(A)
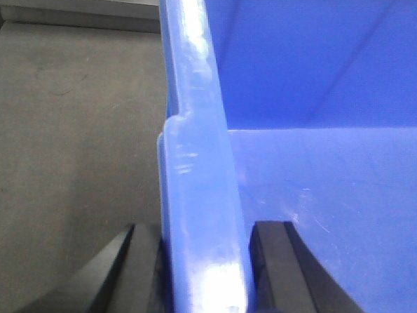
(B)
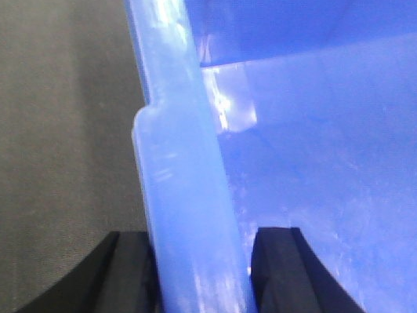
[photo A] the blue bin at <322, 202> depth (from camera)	31 cm
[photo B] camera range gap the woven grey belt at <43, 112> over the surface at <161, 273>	32 cm
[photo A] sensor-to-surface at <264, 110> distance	32 cm
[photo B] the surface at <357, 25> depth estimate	30 cm
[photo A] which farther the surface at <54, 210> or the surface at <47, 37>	the surface at <47, 37>
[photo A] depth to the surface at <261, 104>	31 cm
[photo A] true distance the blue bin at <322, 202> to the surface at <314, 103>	9 cm
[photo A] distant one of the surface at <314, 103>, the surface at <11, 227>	the surface at <11, 227>
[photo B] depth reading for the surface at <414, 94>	32 cm
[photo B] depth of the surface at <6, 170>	38 cm
